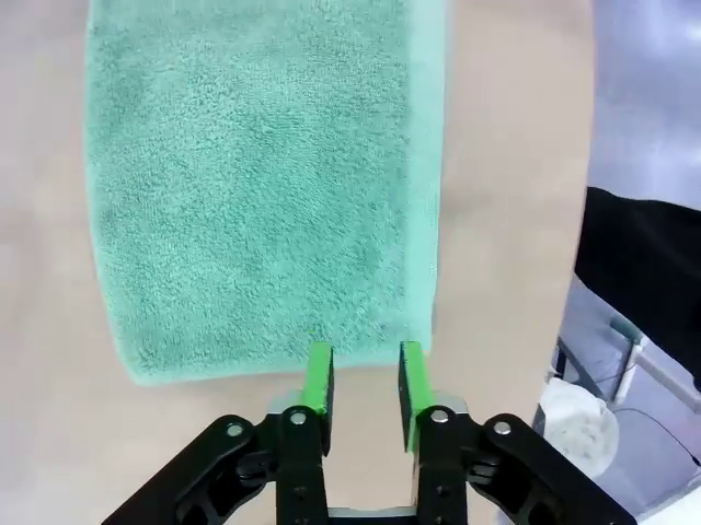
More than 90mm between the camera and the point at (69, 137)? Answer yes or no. yes
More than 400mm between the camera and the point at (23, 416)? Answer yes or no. no
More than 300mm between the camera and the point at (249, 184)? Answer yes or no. no
